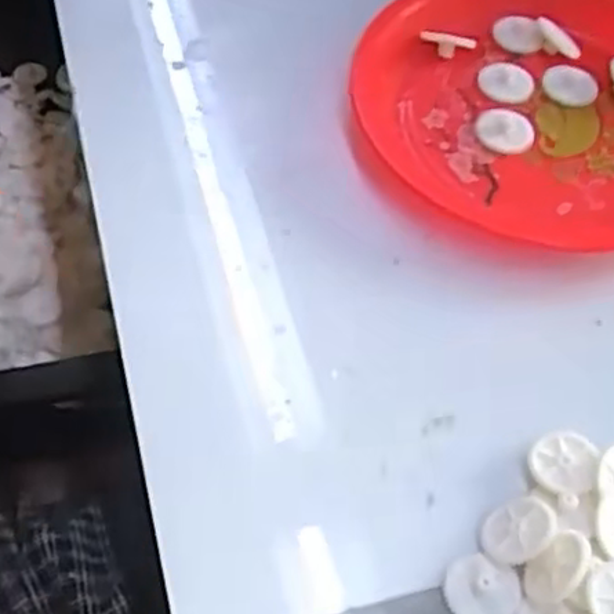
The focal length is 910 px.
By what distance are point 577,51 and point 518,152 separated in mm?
65

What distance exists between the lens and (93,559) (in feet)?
1.176

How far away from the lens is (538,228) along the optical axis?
0.330m

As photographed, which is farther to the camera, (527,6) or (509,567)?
(527,6)

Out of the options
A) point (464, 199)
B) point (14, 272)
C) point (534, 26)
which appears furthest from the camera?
point (14, 272)

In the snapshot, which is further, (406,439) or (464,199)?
(464,199)

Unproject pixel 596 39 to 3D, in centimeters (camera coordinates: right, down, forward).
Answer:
(12.2, -11.3, 37.9)

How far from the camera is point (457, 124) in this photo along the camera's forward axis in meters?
0.360

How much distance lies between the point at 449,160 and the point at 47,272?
0.258m

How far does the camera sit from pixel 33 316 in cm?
50.1

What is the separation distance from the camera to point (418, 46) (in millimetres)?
378

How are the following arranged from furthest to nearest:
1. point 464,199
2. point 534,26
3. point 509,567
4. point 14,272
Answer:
point 14,272 > point 534,26 > point 464,199 > point 509,567

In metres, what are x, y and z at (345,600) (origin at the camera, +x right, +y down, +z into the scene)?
(0.011, 0.083, 0.254)

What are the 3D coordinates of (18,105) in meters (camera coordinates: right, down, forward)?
(-0.191, -0.133, 0.615)

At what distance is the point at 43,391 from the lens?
400mm

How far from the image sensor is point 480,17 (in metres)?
0.390

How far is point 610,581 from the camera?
0.242 metres

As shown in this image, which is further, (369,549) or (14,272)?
(14,272)

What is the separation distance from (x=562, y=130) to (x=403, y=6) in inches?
3.38

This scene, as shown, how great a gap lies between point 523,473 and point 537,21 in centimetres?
20.8

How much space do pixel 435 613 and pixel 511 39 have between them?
0.251 m

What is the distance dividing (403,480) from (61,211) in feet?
1.129

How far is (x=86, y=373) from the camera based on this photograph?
1.309ft
